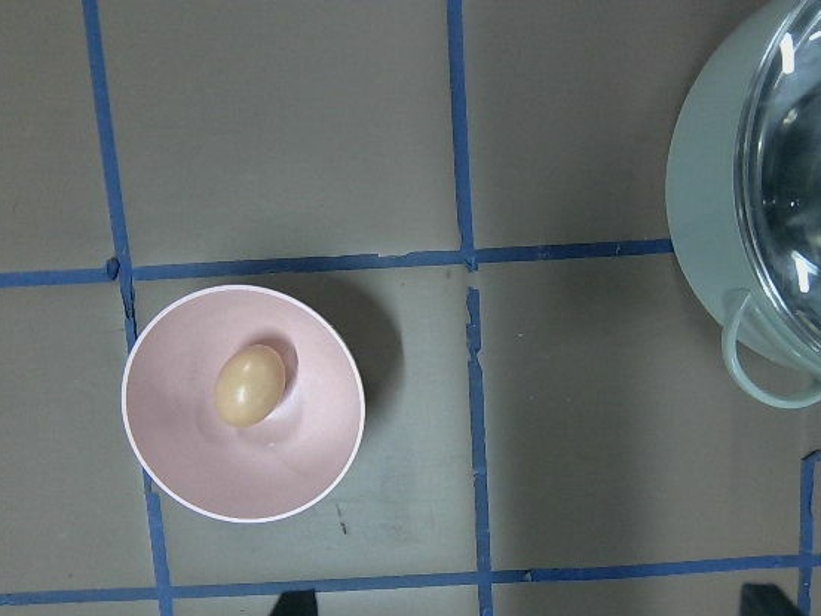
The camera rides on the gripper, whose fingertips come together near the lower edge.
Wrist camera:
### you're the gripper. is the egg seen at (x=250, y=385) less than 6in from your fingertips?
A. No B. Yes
A. No

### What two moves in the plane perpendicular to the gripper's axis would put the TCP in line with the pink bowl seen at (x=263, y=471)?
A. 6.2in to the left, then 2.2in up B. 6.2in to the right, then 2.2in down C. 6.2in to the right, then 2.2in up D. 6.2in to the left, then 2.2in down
D. 6.2in to the left, then 2.2in down

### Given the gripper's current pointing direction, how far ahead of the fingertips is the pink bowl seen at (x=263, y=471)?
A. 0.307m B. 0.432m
A. 0.307m

